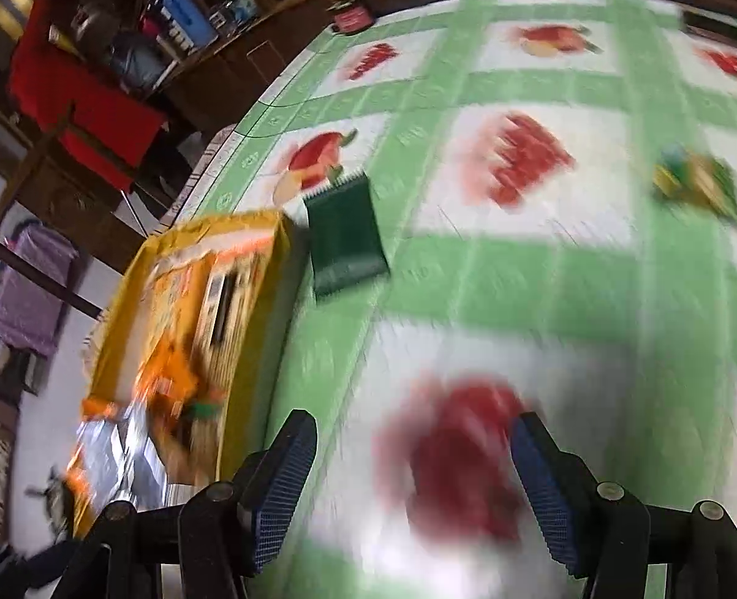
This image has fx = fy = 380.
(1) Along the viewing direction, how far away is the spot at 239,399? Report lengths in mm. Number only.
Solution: 199
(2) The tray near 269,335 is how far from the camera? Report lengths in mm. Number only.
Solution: 230
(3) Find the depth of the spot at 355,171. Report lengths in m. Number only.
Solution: 0.294
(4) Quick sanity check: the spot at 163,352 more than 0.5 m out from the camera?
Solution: nope
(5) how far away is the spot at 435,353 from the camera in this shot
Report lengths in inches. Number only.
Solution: 7.7
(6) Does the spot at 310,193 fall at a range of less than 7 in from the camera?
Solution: nope
